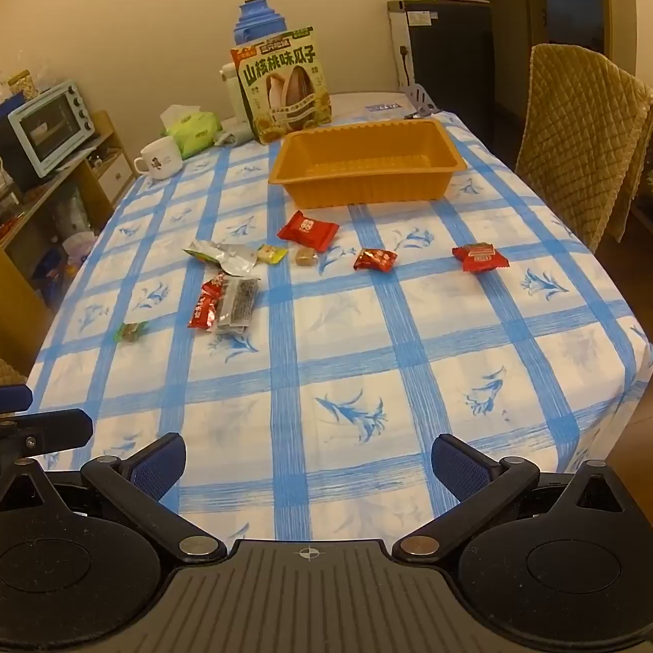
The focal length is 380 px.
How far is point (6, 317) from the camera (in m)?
0.91
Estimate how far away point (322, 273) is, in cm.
44.5
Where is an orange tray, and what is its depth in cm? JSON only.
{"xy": [389, 160], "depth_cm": 60.4}
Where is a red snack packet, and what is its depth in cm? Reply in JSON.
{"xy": [310, 233], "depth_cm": 46.7}
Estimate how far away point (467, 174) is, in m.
0.54
